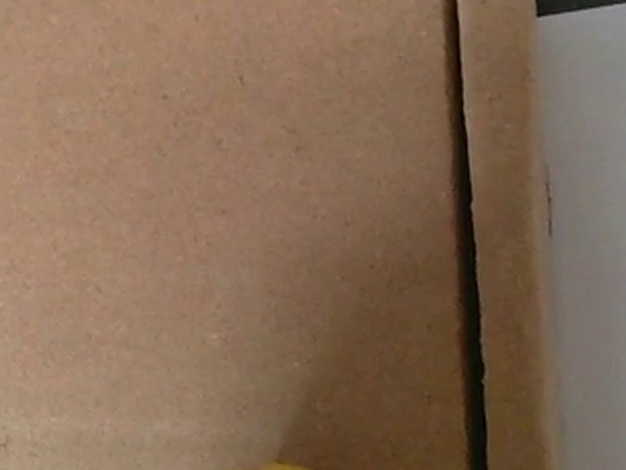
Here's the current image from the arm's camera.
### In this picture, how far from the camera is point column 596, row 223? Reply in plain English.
It's about 13.5 cm away.

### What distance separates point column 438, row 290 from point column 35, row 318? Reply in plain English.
Estimated: 5.7 cm.

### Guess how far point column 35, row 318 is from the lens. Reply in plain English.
Depth: 11.0 cm.

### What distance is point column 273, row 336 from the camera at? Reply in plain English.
I'd estimate 9.7 cm.

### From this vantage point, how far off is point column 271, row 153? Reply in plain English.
Depth: 10.0 cm.

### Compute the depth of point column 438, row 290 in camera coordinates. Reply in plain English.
9.1 cm, roughly.

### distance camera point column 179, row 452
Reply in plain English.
Depth: 9.9 cm.

